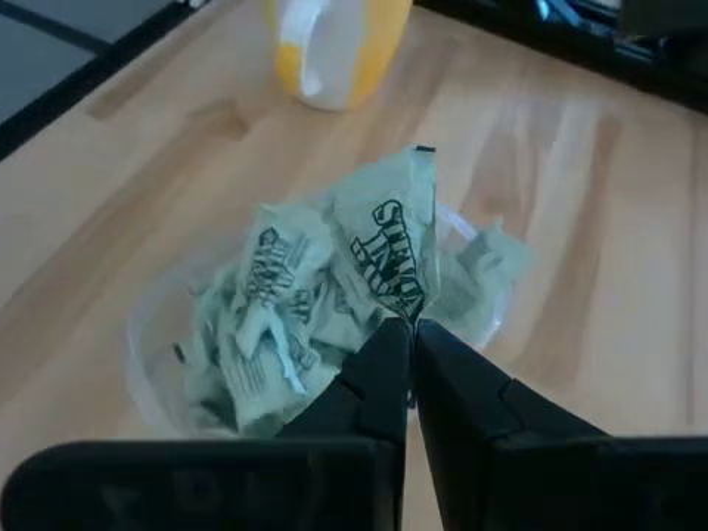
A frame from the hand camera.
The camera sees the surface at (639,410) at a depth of 22.2cm.
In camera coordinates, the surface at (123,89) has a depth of 30.0cm.
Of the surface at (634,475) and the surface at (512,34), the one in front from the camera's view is the surface at (634,475).
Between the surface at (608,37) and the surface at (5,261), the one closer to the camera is the surface at (5,261).
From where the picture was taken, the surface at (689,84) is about 35.0cm away.
